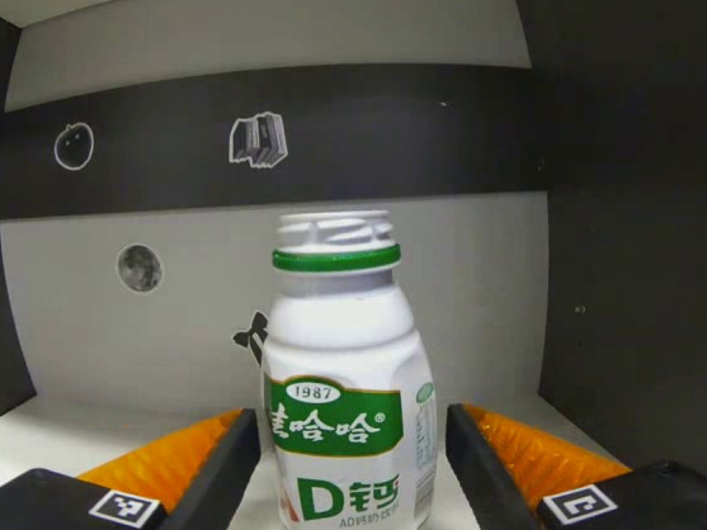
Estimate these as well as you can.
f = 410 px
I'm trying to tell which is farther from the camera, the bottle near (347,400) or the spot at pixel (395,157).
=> the spot at pixel (395,157)
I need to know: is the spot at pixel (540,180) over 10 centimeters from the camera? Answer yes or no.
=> yes
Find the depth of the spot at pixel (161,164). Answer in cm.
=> 28.2 centimeters
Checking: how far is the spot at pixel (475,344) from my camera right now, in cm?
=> 31.8 centimeters
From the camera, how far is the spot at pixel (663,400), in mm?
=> 167 millimeters
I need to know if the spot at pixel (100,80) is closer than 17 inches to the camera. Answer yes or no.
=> yes
